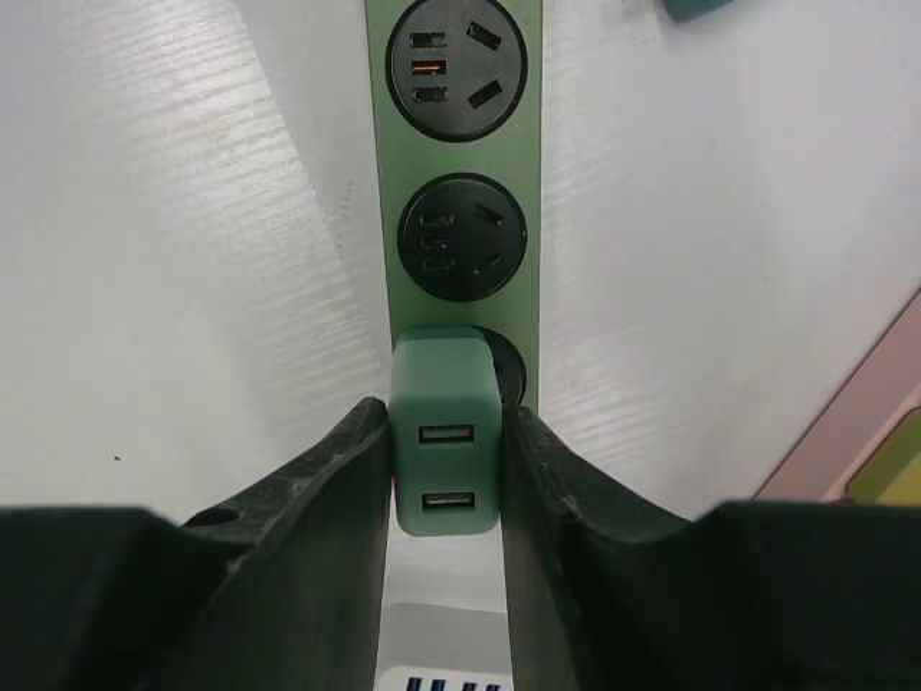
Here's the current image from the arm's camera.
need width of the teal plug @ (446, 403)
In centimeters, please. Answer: 2.4 centimeters
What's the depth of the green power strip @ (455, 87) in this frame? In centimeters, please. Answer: 14.4 centimeters
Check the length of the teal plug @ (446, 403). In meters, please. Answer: 0.056 meters
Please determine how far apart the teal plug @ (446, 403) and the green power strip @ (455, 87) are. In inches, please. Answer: 3.2 inches
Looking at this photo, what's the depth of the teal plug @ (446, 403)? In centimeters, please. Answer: 12.6 centimeters
